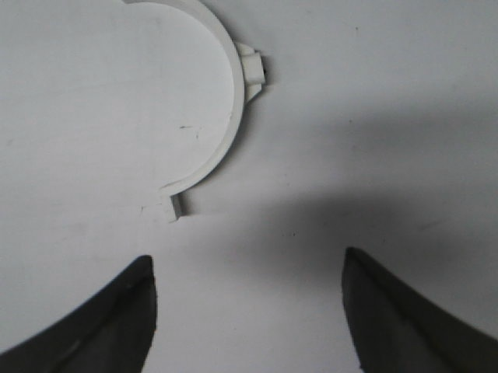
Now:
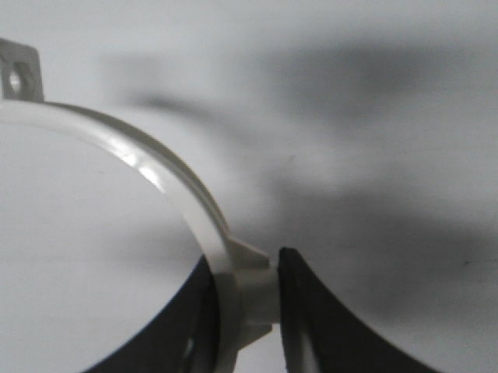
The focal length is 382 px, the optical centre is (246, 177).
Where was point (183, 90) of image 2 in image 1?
out of view
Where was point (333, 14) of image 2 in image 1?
[21, 47]
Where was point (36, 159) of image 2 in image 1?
out of view
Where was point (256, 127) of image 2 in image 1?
out of view
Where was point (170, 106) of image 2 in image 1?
out of view
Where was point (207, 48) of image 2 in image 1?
out of view
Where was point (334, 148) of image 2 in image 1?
[37, 133]
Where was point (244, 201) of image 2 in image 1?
out of view
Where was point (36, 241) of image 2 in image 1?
out of view
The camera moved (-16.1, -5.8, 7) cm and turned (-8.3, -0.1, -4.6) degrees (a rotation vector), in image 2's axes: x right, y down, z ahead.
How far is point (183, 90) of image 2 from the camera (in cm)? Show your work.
In image 1: out of view, so can't triangulate
Depth ~ 15.7 cm
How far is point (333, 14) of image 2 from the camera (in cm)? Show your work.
In image 1: (21, 47)
Lens distortion: small
Corrected for the turn = (21, 47) rotated by (8.3, 0.1, 4.6) degrees = (21, -38)
Shift in x = 21 - 333 = -312 px
Pixels from centre = 21 - 246 = -225 px
Depth = (focal length * move right - pixels from centre * move ahead) / shift = (382 * (-16.1) - (-225) * 7) / (-312) = (-6150.2 - (-1575)) / (-312) = -4575.2 / (-312) = 14.7 cm
